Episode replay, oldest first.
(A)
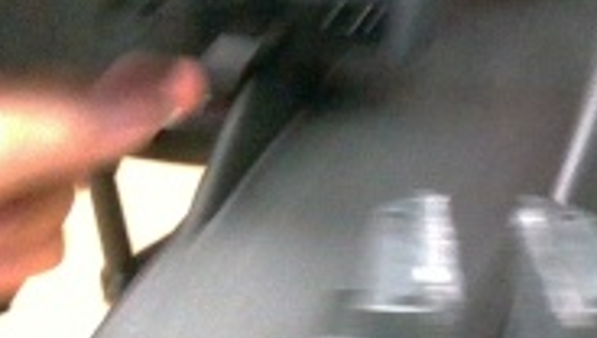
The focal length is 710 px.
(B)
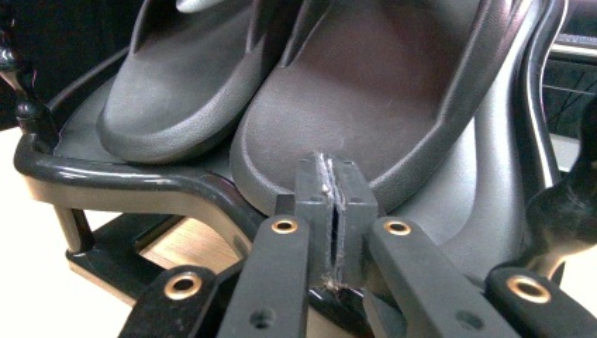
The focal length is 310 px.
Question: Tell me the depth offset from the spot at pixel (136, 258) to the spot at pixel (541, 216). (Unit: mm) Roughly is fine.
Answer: About -147 millimeters.

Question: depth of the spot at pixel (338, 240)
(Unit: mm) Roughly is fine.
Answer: About 81 millimeters.

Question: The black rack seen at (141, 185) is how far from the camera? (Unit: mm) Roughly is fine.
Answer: About 140 millimeters.

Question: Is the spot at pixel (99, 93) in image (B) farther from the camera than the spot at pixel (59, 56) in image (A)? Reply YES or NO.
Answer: YES.

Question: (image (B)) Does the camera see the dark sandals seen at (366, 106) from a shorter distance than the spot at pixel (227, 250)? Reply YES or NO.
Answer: YES.

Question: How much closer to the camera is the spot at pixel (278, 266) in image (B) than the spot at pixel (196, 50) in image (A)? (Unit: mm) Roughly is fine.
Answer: 81 millimeters.

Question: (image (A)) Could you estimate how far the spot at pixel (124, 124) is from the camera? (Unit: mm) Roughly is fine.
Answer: About 156 millimeters.

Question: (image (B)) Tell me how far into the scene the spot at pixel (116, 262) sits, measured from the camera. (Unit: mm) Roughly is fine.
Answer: About 222 millimeters.

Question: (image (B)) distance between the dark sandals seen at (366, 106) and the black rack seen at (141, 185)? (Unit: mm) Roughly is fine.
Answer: About 111 millimeters.

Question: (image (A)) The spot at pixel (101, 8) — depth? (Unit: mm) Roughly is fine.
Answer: About 130 millimeters.

